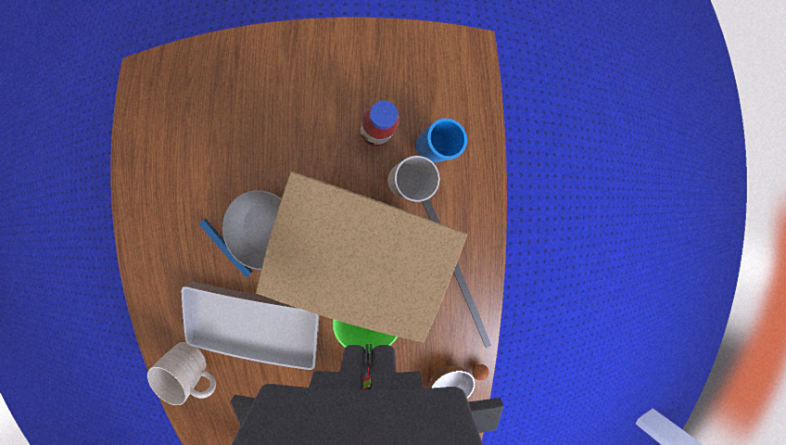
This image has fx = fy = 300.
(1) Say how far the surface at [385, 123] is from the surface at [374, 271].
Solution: 176 mm
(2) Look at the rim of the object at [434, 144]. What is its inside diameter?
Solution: 44 mm
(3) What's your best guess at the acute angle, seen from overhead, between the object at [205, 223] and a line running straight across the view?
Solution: 48°
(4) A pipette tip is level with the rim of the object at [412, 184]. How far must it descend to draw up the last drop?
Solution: 71 mm
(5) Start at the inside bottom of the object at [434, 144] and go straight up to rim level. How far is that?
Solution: 68 mm
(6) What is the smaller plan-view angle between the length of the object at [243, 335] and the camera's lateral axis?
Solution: 9°
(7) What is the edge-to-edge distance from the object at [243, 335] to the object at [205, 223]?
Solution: 27 mm
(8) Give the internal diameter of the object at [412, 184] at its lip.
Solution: 50 mm
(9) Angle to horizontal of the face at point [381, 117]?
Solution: 0°
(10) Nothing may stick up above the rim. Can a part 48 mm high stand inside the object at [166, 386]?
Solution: yes
